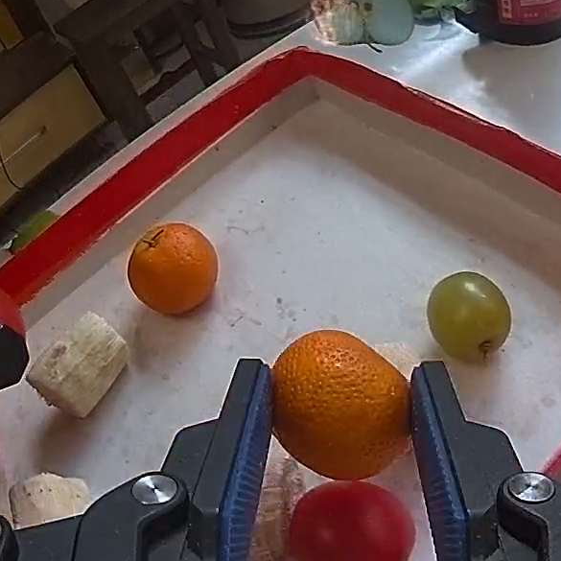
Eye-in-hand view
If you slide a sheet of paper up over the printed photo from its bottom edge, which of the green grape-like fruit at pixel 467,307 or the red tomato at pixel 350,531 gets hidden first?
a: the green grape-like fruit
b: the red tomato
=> b
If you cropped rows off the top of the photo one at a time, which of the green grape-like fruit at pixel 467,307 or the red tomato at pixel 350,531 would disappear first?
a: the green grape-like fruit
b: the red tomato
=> a
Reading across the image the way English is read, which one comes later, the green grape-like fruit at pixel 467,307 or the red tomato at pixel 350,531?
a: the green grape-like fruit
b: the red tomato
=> a
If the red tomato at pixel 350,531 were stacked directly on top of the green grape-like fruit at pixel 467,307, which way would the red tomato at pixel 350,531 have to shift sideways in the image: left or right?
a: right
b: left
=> a
